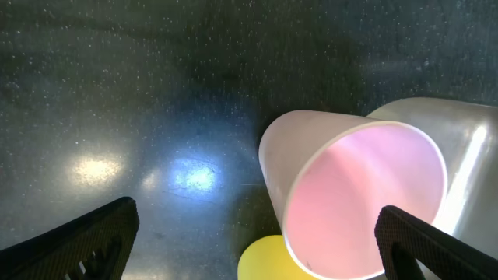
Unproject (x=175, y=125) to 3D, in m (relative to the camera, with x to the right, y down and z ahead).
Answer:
(-0.042, -0.010, 0.155)

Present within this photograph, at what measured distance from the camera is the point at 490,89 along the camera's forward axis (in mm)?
210

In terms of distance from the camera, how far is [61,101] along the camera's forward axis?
0.447ft

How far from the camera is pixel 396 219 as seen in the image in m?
0.085

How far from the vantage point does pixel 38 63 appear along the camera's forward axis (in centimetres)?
12.9

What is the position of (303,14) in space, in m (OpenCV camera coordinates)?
(0.037, -0.078, 0.155)

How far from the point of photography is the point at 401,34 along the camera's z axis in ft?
0.569

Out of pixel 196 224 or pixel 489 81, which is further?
pixel 489 81

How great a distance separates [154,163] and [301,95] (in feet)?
0.346

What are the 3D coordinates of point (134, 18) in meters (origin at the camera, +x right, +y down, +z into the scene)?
(-0.058, -0.065, 0.133)

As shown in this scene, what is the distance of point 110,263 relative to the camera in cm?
8.4

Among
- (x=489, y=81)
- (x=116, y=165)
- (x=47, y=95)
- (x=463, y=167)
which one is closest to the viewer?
(x=47, y=95)

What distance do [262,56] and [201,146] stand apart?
0.225 ft

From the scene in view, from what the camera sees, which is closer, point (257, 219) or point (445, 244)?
point (445, 244)

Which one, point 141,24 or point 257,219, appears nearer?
point 141,24

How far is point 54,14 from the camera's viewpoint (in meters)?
0.125

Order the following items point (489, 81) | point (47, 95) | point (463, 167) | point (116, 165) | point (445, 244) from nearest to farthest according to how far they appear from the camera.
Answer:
point (445, 244), point (47, 95), point (116, 165), point (489, 81), point (463, 167)

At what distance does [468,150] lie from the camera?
22.8cm

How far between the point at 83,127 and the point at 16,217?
6.9cm

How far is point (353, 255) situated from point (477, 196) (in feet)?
0.704

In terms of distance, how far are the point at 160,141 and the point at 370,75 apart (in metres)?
0.151

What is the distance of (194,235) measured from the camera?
18.1 cm

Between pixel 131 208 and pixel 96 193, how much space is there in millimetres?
77
